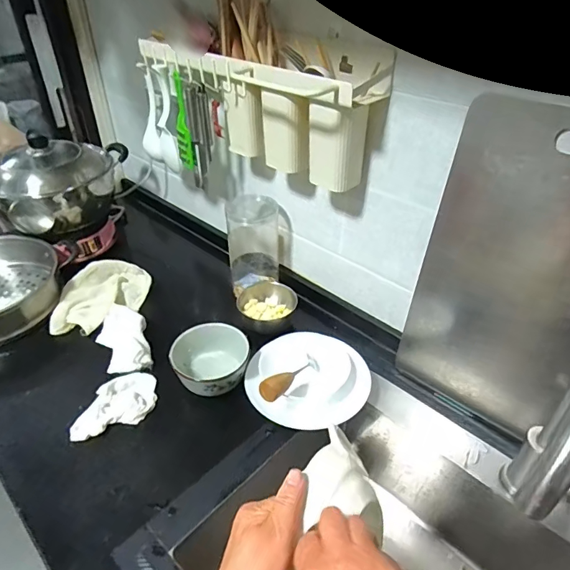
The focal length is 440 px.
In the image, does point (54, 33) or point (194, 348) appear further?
point (54, 33)

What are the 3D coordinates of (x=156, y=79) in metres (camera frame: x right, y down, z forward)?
(-0.229, -0.367, 0.779)

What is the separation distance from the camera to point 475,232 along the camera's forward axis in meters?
0.573

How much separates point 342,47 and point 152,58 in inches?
14.05

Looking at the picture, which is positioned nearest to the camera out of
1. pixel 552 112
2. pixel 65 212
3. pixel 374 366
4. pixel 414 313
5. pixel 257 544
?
pixel 257 544

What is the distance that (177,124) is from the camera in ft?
2.603

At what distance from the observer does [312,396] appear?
689 mm

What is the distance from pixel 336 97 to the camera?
1.810 feet

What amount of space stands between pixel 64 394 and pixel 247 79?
559 mm

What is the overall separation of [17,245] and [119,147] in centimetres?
30.5

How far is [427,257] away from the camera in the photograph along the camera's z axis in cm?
62.9

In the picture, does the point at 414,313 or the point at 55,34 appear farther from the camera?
the point at 55,34

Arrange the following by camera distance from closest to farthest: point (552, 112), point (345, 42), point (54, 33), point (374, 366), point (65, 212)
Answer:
point (552, 112) → point (345, 42) → point (374, 366) → point (65, 212) → point (54, 33)

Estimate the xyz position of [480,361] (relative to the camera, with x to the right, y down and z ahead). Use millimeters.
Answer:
(283, 110, 631)

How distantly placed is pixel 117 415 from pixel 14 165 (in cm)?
61.3

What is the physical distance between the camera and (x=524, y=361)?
583 millimetres

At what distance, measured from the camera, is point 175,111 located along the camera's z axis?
0.798 metres

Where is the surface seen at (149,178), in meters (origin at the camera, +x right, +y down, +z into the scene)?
(-0.347, -0.273, 1.118)

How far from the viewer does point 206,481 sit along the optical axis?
0.596 m

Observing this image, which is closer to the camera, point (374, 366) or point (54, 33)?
point (374, 366)

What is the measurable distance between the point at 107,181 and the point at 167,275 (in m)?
0.360

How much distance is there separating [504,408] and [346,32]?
0.576m

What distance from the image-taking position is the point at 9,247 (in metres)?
0.913
